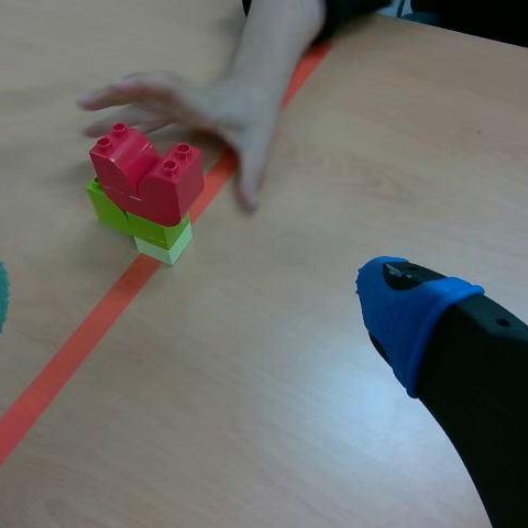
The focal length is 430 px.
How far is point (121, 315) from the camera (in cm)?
31.1
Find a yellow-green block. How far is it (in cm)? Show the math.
Pixel: (110, 215)
Endpoints: (87, 189), (128, 234)
Size in pixels = √((128 - 87)² + (234 - 189)²) = 61 px
Physical size ≈ 4.4 cm
Depth = focal length · physical size / size in pixels = 430 · 4.4 / 61 = 31.0 cm
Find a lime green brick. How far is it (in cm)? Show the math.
Pixel: (158, 235)
Endpoints: (130, 230), (182, 231)
Size in pixels = √((182 - 130)² + (231 - 230)²) = 52 px
Physical size ≈ 3.9 cm
Depth = focal length · physical size / size in pixels = 430 · 3.9 / 52 = 32.2 cm
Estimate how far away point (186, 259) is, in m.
0.336
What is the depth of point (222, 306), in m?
0.313
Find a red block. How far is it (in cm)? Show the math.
Pixel: (154, 187)
Endpoints: (90, 152), (198, 193)
Size in pixels = √((198 - 90)² + (193 - 152)²) = 116 px
Physical size ≈ 7.2 cm
Depth = focal length · physical size / size in pixels = 430 · 7.2 / 116 = 26.7 cm
